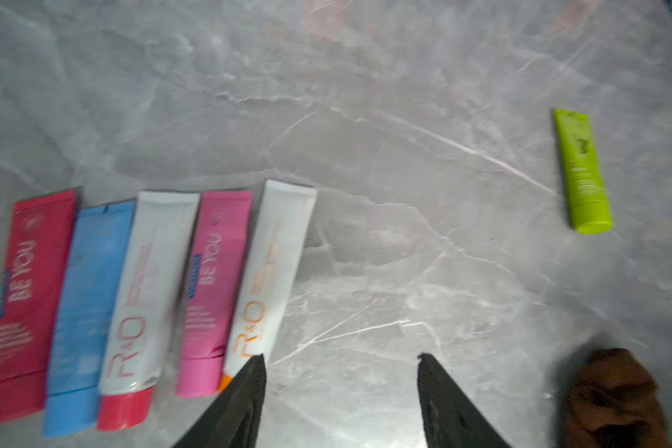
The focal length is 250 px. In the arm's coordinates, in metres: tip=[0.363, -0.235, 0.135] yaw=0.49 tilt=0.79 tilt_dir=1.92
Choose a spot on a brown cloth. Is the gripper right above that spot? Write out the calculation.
Brown cloth: pixel (613, 409)
Going straight down, the gripper lands at: (329, 335)
Offset right in the image ≈ 0.246 m
Offset up in the image ≈ -0.059 m
Image right, in the arm's axes = (cos(yaw), sin(yaw)) = (cos(0.49), sin(0.49)) = (0.882, 0.471)
Image up, in the arm's axes = (-sin(yaw), cos(yaw)) = (-0.471, 0.882)
Move = offset right × image right + offset up × image up = 0.246 × (0.882, 0.471) + (-0.059) × (-0.471, 0.882) = (0.245, 0.064) m
Goal = tip + move = (0.363, -0.235) + (0.245, 0.064) = (0.608, -0.171) m
Length of the move = √(0.245² + 0.064²) = 0.253 m
Lined up (within 0.02 m)? 0.253 ≥ 0.02, so no
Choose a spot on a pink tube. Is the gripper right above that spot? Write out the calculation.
Pink tube: pixel (222, 221)
Going straight down, the gripper lands at: (329, 335)
Offset right in the image ≈ -0.092 m
Offset up in the image ≈ 0.085 m
Image right, in the arm's axes = (cos(yaw), sin(yaw)) = (cos(0.49), sin(0.49)) = (0.882, 0.471)
Image up, in the arm's axes = (-sin(yaw), cos(yaw)) = (-0.471, 0.882)
Move = offset right × image right + offset up × image up = -0.092 × (0.882, 0.471) + 0.085 × (-0.471, 0.882) = (-0.121, 0.032) m
Goal = tip + move = (0.363, -0.235) + (-0.121, 0.032) = (0.242, -0.203) m
Length of the move = √((-0.121)² + 0.032²) = 0.125 m
Lined up (within 0.02 m)? 0.125 ≥ 0.02, so no
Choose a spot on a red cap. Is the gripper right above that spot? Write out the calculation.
Red cap: pixel (123, 409)
Going straight down, the gripper lands at: (329, 335)
Offset right in the image ≈ -0.132 m
Offset up in the image ≈ -0.037 m
Image right, in the arm's axes = (cos(yaw), sin(yaw)) = (cos(0.49), sin(0.49)) = (0.882, 0.471)
Image up, in the arm's axes = (-sin(yaw), cos(yaw)) = (-0.471, 0.882)
Move = offset right × image right + offset up × image up = -0.132 × (0.882, 0.471) + (-0.037) × (-0.471, 0.882) = (-0.099, -0.095) m
Goal = tip + move = (0.363, -0.235) + (-0.099, -0.095) = (0.264, -0.330) m
Length of the move = √((-0.099)² + (-0.095)²) = 0.137 m
Lined up (within 0.02 m)? 0.137 ≥ 0.02, so no
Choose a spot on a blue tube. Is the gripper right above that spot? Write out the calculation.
Blue tube: pixel (103, 226)
Going straight down, the gripper lands at: (329, 335)
Offset right in the image ≈ -0.178 m
Offset up in the image ≈ 0.078 m
Image right, in the arm's axes = (cos(yaw), sin(yaw)) = (cos(0.49), sin(0.49)) = (0.882, 0.471)
Image up, in the arm's axes = (-sin(yaw), cos(yaw)) = (-0.471, 0.882)
Move = offset right × image right + offset up × image up = -0.178 × (0.882, 0.471) + 0.078 × (-0.471, 0.882) = (-0.194, -0.015) m
Goal = tip + move = (0.363, -0.235) + (-0.194, -0.015) = (0.169, -0.250) m
Length of the move = √((-0.194)² + (-0.015)²) = 0.195 m
Lined up (within 0.02 m)? 0.195 ≥ 0.02, so no
